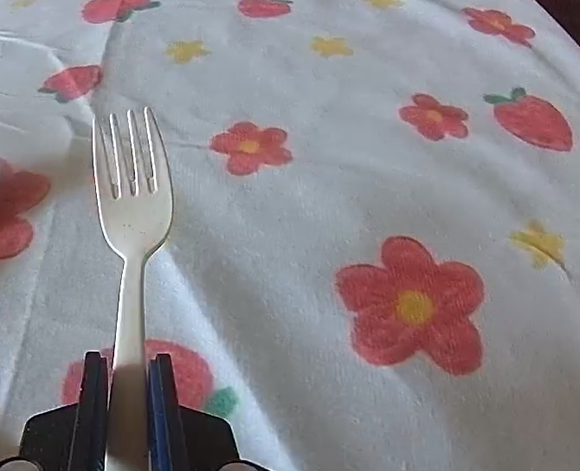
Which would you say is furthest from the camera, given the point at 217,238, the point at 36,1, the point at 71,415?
the point at 36,1

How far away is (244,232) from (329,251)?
0.032 meters

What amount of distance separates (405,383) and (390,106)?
5.62 inches

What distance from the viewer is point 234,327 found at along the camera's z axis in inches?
6.72

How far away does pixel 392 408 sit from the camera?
0.157 meters

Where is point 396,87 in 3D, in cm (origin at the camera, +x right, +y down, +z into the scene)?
(5.8, -7.4, 26.7)

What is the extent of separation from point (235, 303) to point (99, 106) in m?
0.134

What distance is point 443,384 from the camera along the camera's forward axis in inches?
6.41

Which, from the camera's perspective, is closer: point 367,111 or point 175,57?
point 367,111

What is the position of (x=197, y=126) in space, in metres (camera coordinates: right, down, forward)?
(-0.041, -0.050, 0.238)

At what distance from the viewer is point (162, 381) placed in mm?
106

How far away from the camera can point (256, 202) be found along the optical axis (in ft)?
0.684

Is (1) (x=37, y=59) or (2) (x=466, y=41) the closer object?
(1) (x=37, y=59)

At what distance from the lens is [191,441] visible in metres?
0.090

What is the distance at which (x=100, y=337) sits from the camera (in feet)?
0.539

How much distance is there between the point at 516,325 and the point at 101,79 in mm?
230

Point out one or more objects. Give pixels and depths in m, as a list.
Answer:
- white plastic fork (130, 211): 0.159 m
- flower-and-strawberry tablecloth (302, 73): 0.271 m

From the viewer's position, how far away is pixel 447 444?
0.491ft
